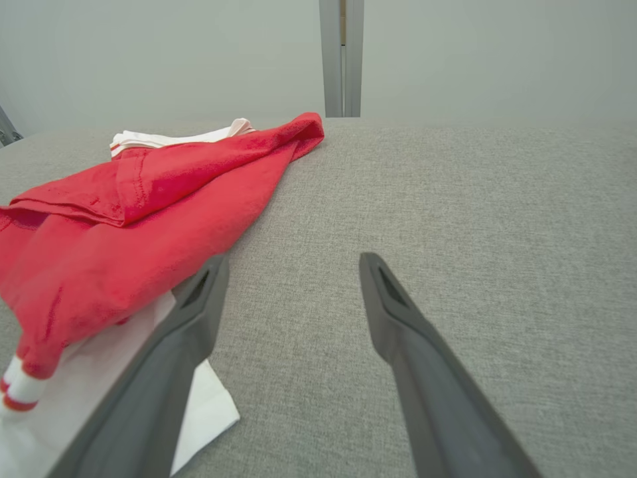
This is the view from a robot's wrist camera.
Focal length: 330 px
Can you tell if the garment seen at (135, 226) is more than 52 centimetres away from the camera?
no
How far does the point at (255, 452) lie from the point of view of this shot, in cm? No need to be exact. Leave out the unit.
14
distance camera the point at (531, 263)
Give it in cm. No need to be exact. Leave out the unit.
21
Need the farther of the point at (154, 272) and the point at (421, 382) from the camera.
point at (154, 272)
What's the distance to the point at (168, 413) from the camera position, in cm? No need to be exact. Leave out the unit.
6
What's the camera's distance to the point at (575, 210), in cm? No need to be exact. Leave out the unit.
24
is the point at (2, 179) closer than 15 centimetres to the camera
no
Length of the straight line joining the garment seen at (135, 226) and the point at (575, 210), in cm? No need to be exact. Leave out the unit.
31
